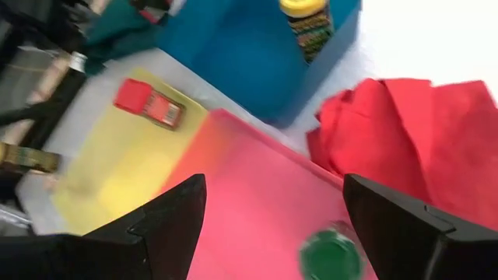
Seen in this image, does the green-lidded jar at (331,253) lie right or left of the gripper?
A. right
B. left

A

Would the gripper fingertips be able to reach the pink plastic tray at (275,197) by moving at most 100 mm in a straight line?
A. No
B. Yes

A

Tell me whether the green-lidded jar at (331,253) has to head closer to the camera or farther from the camera to reach the pink plastic tray at (275,197).
A. farther
B. closer

A

